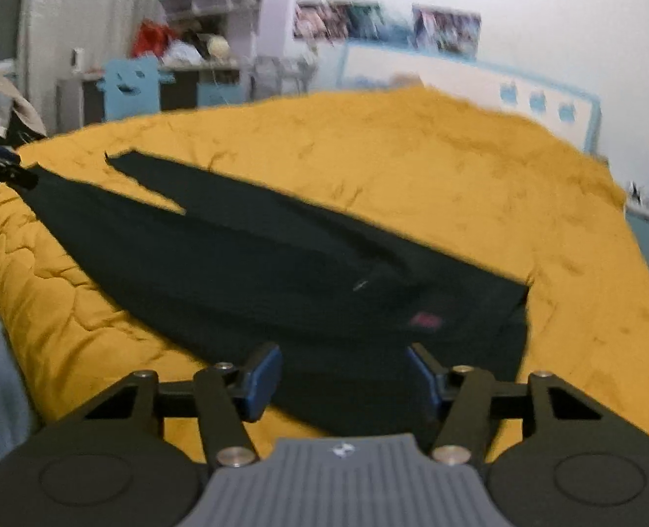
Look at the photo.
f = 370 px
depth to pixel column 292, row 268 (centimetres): 39
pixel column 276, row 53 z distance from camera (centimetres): 219
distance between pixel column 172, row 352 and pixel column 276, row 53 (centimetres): 244
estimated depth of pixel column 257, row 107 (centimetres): 125
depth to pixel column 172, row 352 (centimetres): 27
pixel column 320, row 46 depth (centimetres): 208
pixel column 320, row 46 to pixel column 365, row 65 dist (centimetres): 37
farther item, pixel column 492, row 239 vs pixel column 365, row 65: pixel column 365, row 65
